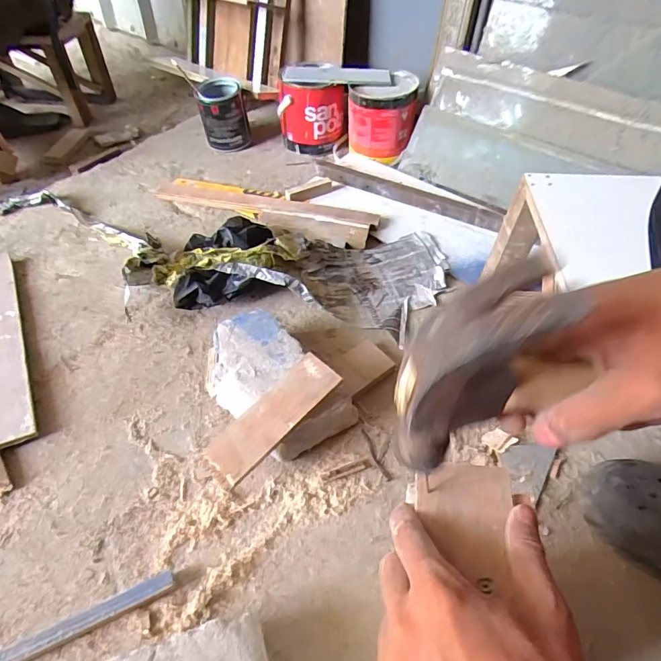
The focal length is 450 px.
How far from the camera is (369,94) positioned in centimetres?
95.5

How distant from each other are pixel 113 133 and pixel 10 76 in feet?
1.098

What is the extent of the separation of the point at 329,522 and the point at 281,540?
0.194 feet

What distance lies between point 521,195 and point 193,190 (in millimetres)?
622

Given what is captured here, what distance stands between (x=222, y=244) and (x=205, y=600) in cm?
51.7

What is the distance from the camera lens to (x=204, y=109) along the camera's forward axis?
98.9 centimetres

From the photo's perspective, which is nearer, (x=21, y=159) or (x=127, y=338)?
(x=127, y=338)

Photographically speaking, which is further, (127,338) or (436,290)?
(436,290)

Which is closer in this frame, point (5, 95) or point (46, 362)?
point (46, 362)

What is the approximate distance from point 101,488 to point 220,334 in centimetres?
23.7

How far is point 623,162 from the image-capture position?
0.854 metres

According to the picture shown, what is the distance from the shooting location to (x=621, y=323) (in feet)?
0.647

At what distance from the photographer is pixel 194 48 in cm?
115.0

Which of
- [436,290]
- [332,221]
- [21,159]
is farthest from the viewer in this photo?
[21,159]

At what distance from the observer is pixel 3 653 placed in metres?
0.433

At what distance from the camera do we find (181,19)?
4.455ft

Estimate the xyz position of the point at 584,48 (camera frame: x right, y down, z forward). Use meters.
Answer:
(0.485, -0.539, 0.860)

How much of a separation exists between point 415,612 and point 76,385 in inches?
23.42

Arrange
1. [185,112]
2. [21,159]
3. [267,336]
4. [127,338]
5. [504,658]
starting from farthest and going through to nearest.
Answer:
1. [185,112]
2. [21,159]
3. [127,338]
4. [267,336]
5. [504,658]

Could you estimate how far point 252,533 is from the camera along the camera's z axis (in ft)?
1.716

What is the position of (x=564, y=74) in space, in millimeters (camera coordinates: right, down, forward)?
(461, -503, 888)

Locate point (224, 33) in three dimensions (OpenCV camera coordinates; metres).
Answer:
(-0.246, -0.687, 1.041)

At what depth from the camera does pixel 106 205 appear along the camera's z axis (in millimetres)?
927
